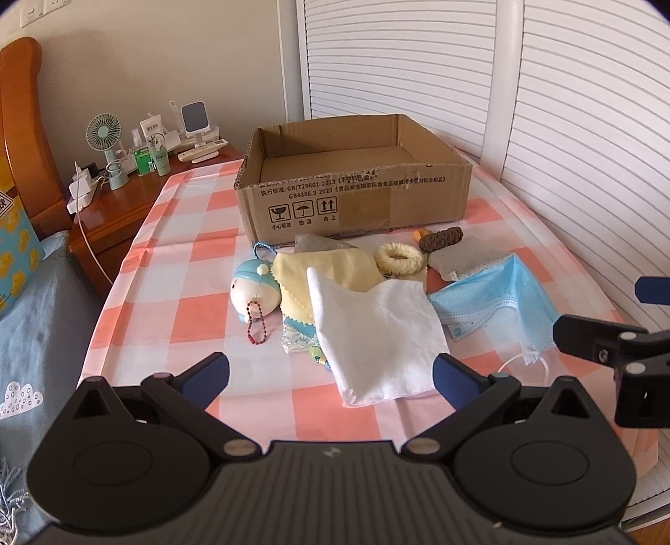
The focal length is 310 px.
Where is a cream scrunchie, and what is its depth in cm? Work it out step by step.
Location: (398, 260)
Opposite edges: (374, 259), (424, 259)
Span in the image = 424 − 374 = 50 px
Real span ≈ 4.9 cm
Depth = focal length × real span ÷ span in the image = 310 × 4.9 ÷ 50 = 30.4 cm
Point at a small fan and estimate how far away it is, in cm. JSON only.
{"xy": [103, 131], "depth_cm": 57.0}
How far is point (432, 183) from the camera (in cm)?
31.0
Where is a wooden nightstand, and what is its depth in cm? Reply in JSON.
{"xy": [112, 220], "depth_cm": 54.0}
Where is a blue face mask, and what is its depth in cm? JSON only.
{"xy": [466, 303], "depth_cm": 24.0}
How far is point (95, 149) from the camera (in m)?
0.579
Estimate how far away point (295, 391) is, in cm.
21.6
